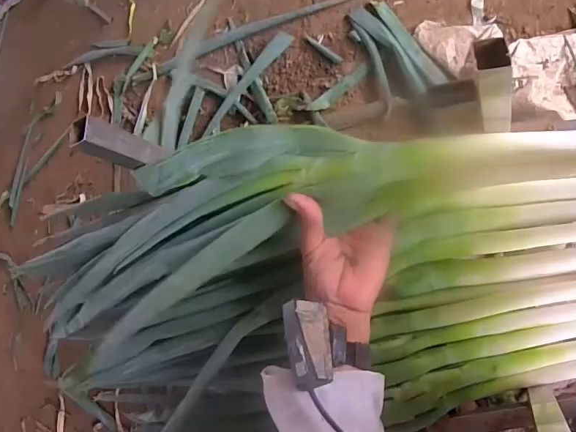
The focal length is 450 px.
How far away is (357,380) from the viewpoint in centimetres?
35.8

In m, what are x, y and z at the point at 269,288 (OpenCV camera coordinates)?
(-0.022, 0.080, 0.507)

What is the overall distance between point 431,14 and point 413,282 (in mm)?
564

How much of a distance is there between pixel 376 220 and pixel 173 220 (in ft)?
0.707

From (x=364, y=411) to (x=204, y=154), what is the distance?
0.894 feet

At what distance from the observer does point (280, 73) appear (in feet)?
2.899

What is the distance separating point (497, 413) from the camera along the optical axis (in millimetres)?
428

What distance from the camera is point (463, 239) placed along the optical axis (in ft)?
1.456

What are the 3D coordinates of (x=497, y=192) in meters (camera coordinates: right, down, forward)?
(0.212, -0.026, 0.425)

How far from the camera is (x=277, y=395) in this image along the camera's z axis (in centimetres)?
36.4

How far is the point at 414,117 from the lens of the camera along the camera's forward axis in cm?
75.5

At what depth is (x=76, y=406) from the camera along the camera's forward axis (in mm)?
1037

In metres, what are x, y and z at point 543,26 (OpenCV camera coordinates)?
(0.427, -0.359, 0.668)

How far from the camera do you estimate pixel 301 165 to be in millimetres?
413

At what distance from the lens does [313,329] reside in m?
0.351
